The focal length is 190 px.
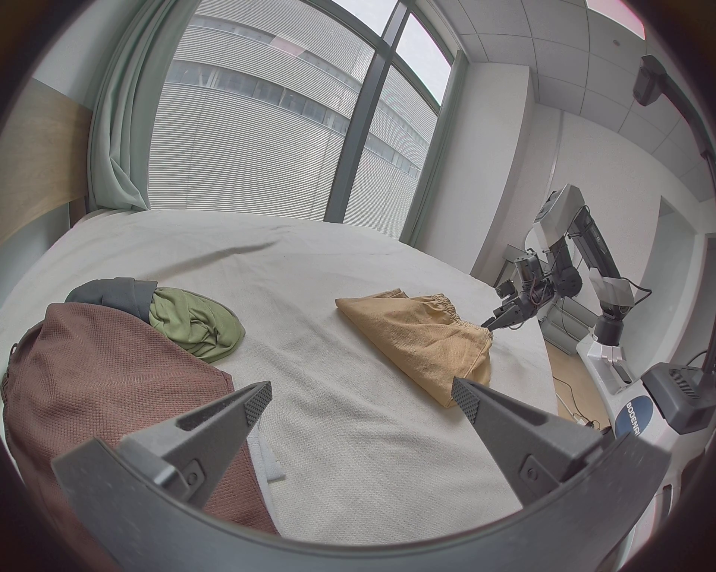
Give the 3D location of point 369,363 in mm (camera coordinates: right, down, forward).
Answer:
(17, 112, 268)

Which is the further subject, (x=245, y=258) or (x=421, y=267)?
(x=421, y=267)

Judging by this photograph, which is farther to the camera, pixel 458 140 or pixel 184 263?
pixel 458 140

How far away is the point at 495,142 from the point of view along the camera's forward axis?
1.43 meters

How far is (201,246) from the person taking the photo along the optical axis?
0.41m

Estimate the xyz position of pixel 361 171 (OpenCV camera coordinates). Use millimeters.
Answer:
(31, -954, 1457)

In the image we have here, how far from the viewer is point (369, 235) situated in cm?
131.5

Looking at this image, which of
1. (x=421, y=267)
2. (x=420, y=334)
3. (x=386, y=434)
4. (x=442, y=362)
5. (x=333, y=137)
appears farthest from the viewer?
(x=333, y=137)

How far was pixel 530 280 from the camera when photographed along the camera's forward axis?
31.8 cm

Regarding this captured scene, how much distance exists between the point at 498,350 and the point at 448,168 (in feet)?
7.02

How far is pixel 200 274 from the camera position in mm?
318

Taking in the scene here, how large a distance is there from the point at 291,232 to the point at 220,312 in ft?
2.06

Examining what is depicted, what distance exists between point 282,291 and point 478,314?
565 millimetres

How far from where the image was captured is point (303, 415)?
173mm

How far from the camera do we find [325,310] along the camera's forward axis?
1.152 ft

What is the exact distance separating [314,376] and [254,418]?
6.24 inches

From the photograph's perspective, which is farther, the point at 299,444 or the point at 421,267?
the point at 421,267

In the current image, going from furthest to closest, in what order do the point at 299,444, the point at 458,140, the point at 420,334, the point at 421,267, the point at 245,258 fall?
the point at 458,140, the point at 421,267, the point at 245,258, the point at 420,334, the point at 299,444

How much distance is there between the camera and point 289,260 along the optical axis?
505mm

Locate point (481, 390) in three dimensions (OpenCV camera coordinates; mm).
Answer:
(55, 47, 71)

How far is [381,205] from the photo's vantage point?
178.8cm

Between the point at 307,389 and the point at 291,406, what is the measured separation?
2.9 cm

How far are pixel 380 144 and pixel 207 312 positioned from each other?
1.79 m
